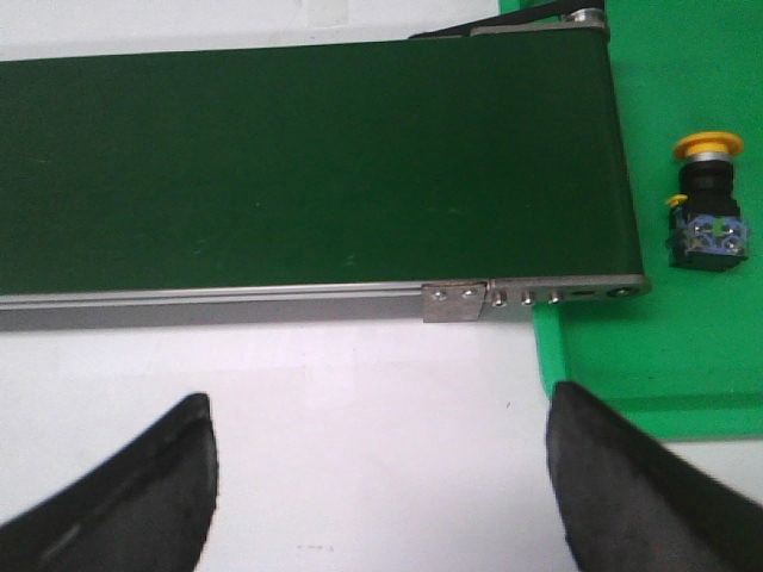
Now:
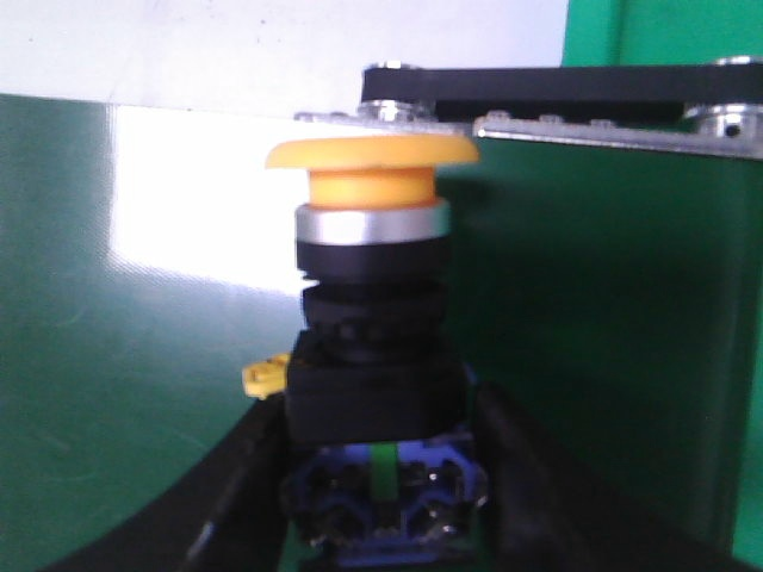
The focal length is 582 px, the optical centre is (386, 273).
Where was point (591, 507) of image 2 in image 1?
on the gripper
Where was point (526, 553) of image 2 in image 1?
on the gripper
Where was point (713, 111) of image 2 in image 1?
out of view
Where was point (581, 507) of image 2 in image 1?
on the gripper
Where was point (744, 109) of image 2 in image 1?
out of view
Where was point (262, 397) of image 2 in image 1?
on the gripper
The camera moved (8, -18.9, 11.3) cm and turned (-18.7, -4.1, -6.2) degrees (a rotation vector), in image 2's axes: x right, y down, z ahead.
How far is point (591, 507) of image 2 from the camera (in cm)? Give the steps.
In image 1: it moves with the camera, so can't triangulate
Depth by eye ≈ 7.3 cm
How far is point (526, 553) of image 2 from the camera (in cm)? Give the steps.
In image 1: it moves with the camera, so can't triangulate
Depth by eye ≈ 8.3 cm
